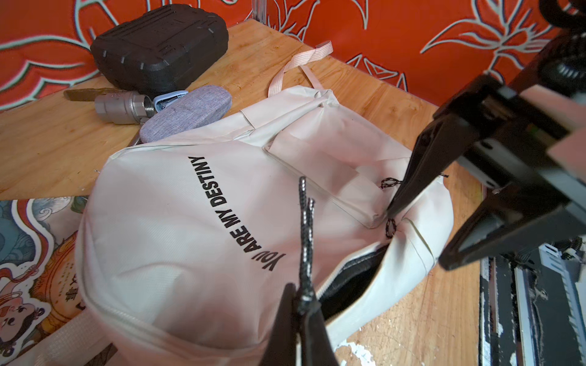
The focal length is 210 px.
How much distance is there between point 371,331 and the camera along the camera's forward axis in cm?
22.9

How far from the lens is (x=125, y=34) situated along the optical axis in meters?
0.358

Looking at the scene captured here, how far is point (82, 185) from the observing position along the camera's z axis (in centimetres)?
26.9

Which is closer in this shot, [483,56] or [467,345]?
[467,345]

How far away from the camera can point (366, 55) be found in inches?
24.41

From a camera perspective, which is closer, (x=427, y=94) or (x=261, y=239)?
(x=261, y=239)

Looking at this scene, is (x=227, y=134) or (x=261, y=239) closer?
(x=261, y=239)

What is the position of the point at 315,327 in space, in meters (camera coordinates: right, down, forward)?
(0.006, 0.047, 0.067)

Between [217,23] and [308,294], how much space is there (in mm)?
536

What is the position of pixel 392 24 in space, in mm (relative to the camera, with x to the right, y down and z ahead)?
(251, -374, 544)

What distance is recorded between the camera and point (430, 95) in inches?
23.52

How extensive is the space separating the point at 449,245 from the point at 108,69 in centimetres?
51.8

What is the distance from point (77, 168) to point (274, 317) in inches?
13.31

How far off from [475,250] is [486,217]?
39 mm

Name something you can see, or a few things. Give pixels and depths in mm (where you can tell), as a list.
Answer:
- black zipper cord (304, 240)
- metal fitting (121, 105): 306 mm

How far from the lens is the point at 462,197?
1.192ft

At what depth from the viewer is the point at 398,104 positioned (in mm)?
503

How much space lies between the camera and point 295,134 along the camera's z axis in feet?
1.113
